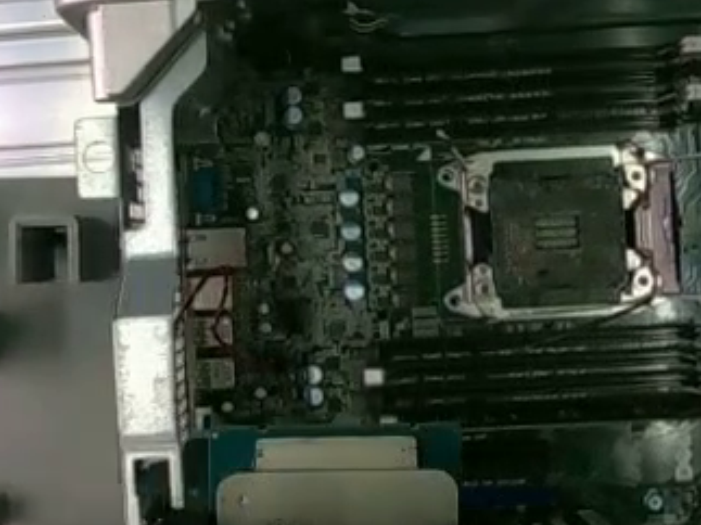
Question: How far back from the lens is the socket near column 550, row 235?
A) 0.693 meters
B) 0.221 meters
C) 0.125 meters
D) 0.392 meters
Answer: D

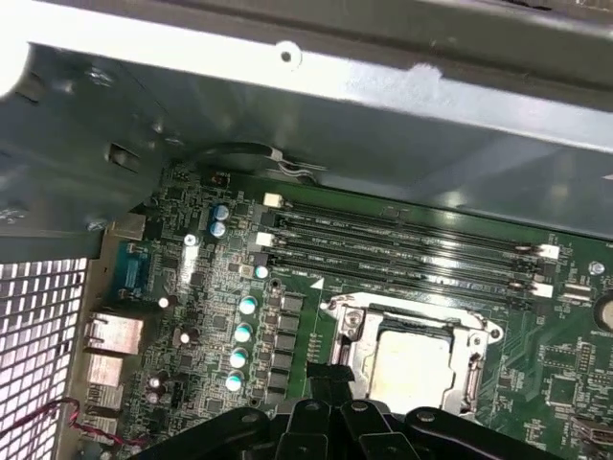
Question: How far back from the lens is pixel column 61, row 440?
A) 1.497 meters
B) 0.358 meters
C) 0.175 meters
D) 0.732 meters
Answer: C

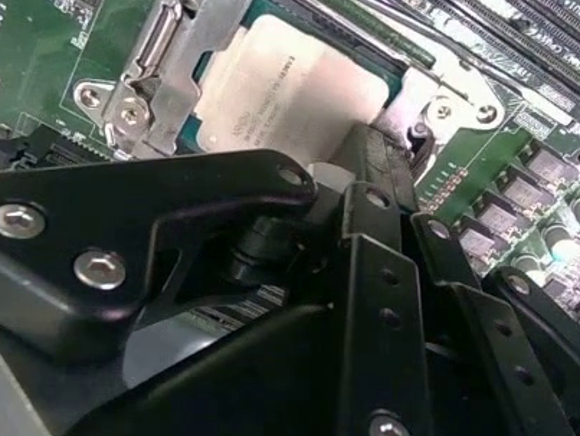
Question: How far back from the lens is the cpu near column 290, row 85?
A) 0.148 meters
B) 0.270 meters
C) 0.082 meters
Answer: A

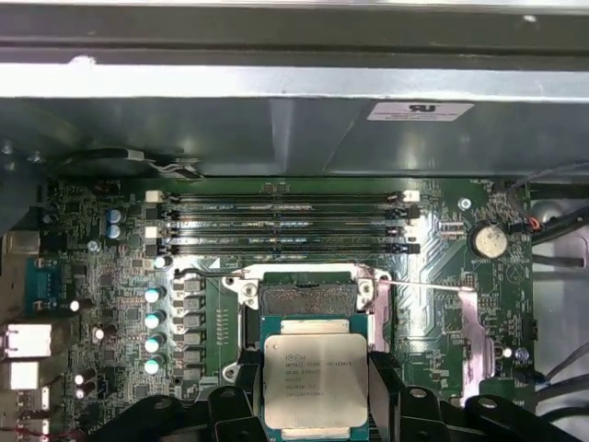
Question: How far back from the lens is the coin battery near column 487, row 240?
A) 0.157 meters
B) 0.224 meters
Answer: B

